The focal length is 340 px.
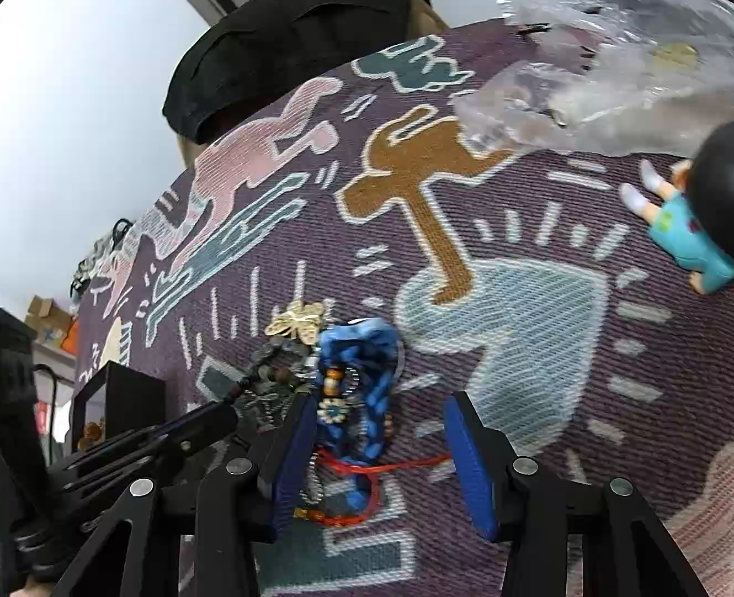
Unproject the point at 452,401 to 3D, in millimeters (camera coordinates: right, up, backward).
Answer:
(29, -35, -110)

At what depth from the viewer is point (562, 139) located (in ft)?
0.47

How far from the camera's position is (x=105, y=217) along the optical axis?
145.1 cm

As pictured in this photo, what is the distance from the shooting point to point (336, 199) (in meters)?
0.25

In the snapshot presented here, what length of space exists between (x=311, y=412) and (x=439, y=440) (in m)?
0.07

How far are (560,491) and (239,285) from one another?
0.26 meters

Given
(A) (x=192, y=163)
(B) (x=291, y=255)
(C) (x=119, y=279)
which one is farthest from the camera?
(C) (x=119, y=279)

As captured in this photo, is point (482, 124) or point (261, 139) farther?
point (261, 139)

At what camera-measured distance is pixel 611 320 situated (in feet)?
0.43

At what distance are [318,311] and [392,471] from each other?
0.345ft

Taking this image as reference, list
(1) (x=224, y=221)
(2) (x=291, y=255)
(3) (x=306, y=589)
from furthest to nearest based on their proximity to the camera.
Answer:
1. (1) (x=224, y=221)
2. (2) (x=291, y=255)
3. (3) (x=306, y=589)

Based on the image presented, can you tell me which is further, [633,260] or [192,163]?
[192,163]

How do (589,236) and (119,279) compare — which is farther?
(119,279)

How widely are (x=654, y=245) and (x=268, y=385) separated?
0.779ft

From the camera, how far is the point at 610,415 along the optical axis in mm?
114

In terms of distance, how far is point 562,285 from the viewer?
0.15 metres

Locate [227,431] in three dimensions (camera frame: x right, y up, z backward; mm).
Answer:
(-80, -74, -171)

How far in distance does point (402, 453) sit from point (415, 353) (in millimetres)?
51

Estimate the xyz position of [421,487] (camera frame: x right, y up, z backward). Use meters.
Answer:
(0.025, -0.087, -0.138)

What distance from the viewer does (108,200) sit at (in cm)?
139.1

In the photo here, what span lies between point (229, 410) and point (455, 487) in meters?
0.13

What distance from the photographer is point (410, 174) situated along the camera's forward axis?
0.23 meters

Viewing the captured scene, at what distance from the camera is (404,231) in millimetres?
210
